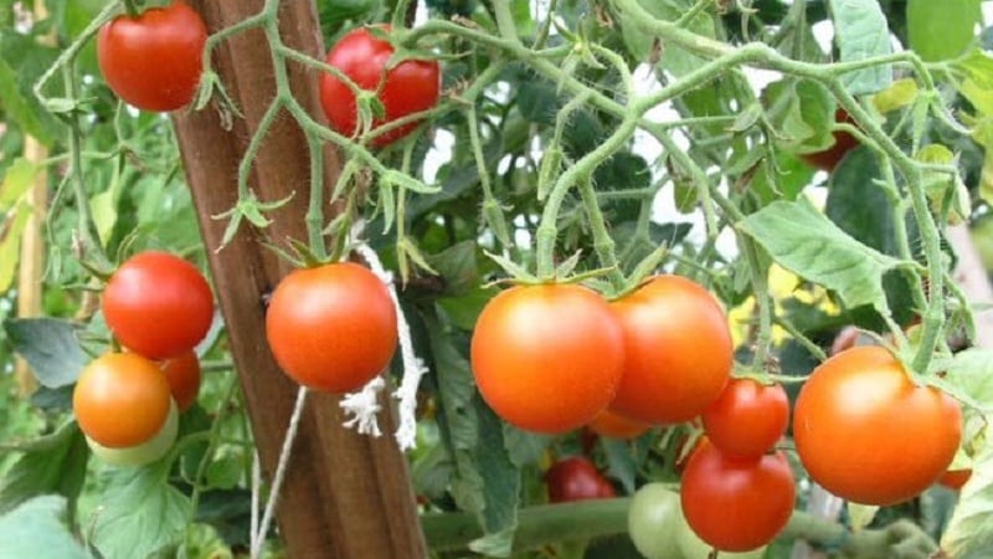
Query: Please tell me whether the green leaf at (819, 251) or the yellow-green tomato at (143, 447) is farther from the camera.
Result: the yellow-green tomato
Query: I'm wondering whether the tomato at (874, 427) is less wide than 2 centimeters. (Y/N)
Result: N
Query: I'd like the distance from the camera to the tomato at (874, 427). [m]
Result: 0.471 meters
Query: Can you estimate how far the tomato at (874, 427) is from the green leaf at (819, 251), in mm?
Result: 45 millimeters
